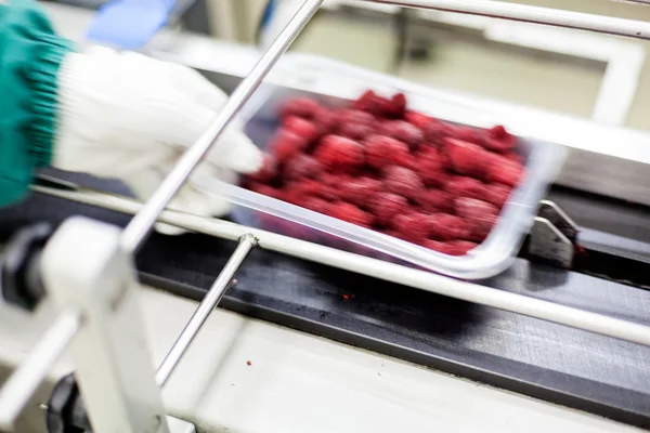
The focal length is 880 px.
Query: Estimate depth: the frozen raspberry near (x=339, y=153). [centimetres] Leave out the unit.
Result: 45.7
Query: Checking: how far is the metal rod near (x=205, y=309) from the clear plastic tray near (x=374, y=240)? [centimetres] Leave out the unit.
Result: 8.6
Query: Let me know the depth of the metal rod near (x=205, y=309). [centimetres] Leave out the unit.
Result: 39.3
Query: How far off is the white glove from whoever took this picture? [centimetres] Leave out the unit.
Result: 43.7
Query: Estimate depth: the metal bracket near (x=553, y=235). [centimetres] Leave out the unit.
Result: 43.4
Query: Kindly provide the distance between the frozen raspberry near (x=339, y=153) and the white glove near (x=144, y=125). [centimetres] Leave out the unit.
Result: 10.0
